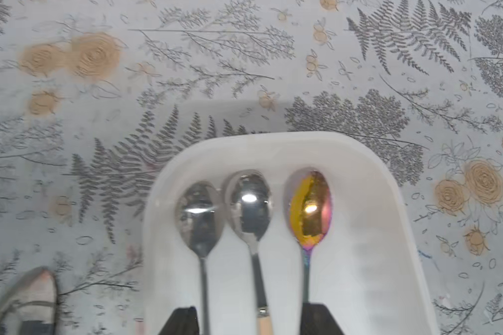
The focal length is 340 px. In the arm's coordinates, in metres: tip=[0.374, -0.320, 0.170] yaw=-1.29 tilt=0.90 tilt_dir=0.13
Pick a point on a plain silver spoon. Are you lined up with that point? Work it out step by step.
Plain silver spoon: at (199, 203)
Where the gripper would land if lowered straight down: (204, 302)
Gap right in the picture ≈ -0.007 m
Gap up in the picture ≈ 0.058 m
Picture right, in the arm's axes = (cos(yaw), sin(yaw)) = (cos(-1.29), sin(-1.29)) = (0.277, -0.961)
Picture up, in the arm's axes = (-sin(yaw), cos(yaw)) = (0.961, 0.277)
Move = gap right × picture right + gap up × picture up = -0.007 × (0.277, -0.961) + 0.058 × (0.961, 0.277) = (0.054, 0.023) m
New position = tip + move = (0.374, -0.320) + (0.054, 0.023) = (0.428, -0.297) m
Length of the move = √(0.054² + 0.023²) = 0.059 m
Lined up (within 0.02 m)? 0.059 ≥ 0.02, so no
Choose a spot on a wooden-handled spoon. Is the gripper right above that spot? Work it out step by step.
Wooden-handled spoon: at (250, 203)
Where the gripper would land if lowered straight down: (204, 302)
Gap right in the picture ≈ 0.029 m
Gap up in the picture ≈ 0.060 m
Picture right, in the arm's axes = (cos(yaw), sin(yaw)) = (cos(-1.29), sin(-1.29)) = (0.277, -0.961)
Picture up, in the arm's axes = (-sin(yaw), cos(yaw)) = (0.961, 0.277)
Move = gap right × picture right + gap up × picture up = 0.029 × (0.277, -0.961) + 0.060 × (0.961, 0.277) = (0.066, -0.011) m
New position = tip + move = (0.374, -0.320) + (0.066, -0.011) = (0.440, -0.331) m
Length of the move = √(0.066² + (-0.011)²) = 0.067 m
Lined up (within 0.02 m)? 0.067 ≥ 0.02, so no
